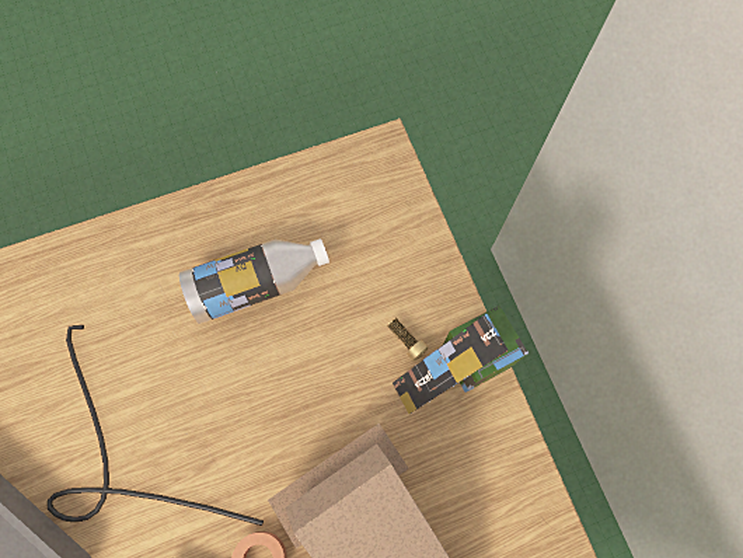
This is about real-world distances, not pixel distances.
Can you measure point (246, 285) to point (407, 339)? Roughly 19.5 cm.
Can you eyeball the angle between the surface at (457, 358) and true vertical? Roughly 35 degrees.
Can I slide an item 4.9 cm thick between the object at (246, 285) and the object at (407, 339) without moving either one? Yep.
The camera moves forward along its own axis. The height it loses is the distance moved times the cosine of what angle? Roughly 18 degrees.
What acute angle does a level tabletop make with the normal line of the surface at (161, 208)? Roughly 90 degrees.
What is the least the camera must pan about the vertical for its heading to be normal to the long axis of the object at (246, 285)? Roughly 21 degrees.
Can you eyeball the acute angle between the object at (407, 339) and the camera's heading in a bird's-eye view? Roughly 40 degrees.
